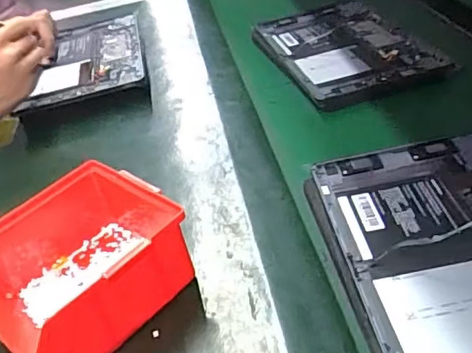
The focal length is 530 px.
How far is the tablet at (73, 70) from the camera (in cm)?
73.6
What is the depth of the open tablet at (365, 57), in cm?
69.2
